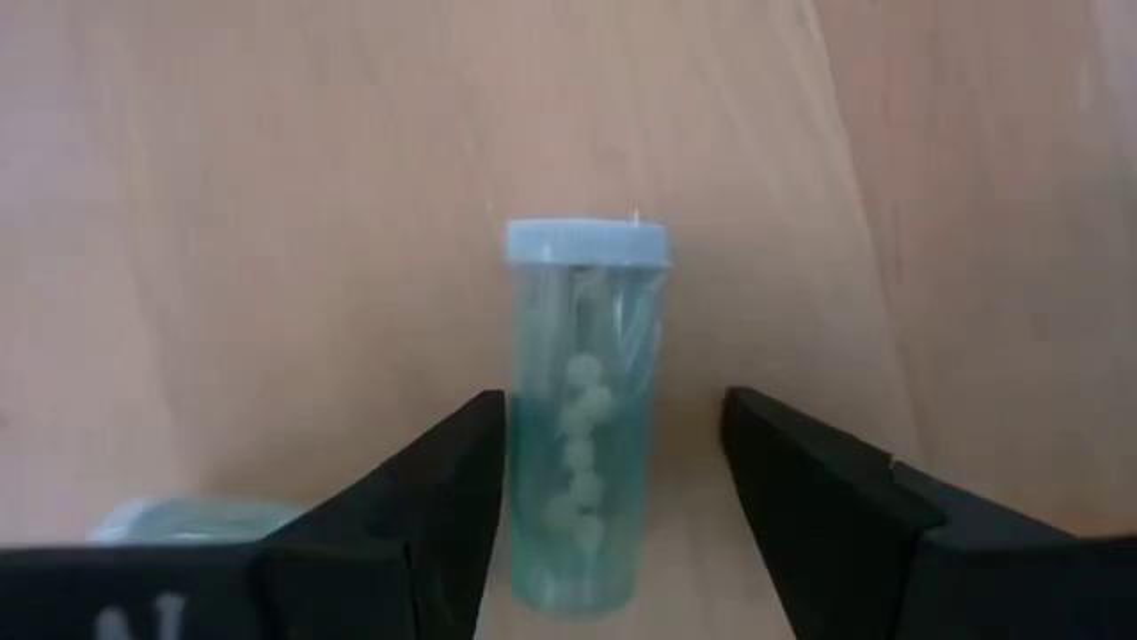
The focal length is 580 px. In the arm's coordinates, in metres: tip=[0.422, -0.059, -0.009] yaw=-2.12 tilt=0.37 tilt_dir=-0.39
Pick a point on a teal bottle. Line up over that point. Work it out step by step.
Teal bottle: at (581, 418)
Spot straight below the gripper: (622, 417)
Error right in the picture ≈ -0.008 m
Error up in the picture ≈ 0.001 m
Picture right, in the arm's axes = (cos(yaw), sin(yaw)) = (cos(-2.12), sin(-2.12)) = (-0.522, -0.853)
Picture up, in the arm's axes = (-sin(yaw), cos(yaw)) = (0.853, -0.522)
Move = error right · picture right + error up · picture up = -0.008 · (-0.522, -0.853) + 0.001 · (0.853, -0.522) = (0.005, 0.006) m
Goal = tip + move = (0.422, -0.059) + (0.005, 0.006) = (0.427, -0.053) m
Length of the move = √(0.005² + 0.006²) = 0.008 m
Lined up before moving (within 0.02 m)? 0.008 < 0.02, so yes
